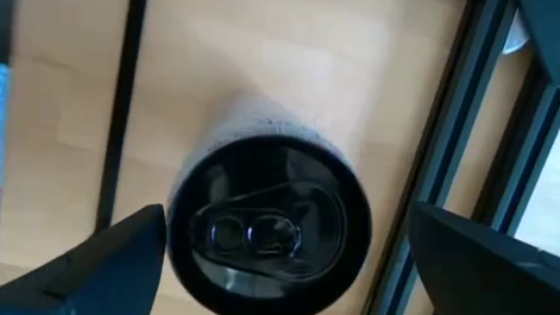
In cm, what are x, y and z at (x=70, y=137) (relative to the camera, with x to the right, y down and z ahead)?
(-13.3, -1.3, 23.7)

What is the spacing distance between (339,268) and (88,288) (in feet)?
0.216

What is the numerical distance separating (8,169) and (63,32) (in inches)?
3.77

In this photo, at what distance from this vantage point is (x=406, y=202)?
0.891 ft

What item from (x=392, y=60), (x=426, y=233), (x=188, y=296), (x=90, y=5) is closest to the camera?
(x=426, y=233)

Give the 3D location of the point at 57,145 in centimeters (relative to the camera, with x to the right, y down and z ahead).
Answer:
(-14.2, -0.8, 23.8)

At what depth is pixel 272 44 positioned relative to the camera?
0.238 metres

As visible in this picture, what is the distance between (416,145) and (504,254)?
0.631 feet

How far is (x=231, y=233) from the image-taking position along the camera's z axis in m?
0.102

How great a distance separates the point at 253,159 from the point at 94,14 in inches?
7.05

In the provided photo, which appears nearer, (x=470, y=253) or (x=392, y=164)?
(x=470, y=253)

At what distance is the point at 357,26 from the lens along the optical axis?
0.241m

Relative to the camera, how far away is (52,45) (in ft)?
0.733

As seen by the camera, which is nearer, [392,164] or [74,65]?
[74,65]

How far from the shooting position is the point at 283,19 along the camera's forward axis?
23.6 centimetres

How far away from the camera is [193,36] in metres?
0.232

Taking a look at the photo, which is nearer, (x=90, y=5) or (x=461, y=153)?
(x=90, y=5)

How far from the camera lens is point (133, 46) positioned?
230 millimetres

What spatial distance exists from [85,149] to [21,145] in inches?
1.58

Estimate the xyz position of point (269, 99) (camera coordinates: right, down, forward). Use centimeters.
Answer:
(-0.7, -3.7, 24.6)

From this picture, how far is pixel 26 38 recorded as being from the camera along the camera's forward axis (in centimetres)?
22.1

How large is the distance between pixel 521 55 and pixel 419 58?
0.208 feet

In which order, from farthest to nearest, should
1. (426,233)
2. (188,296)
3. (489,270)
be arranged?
(188,296)
(426,233)
(489,270)
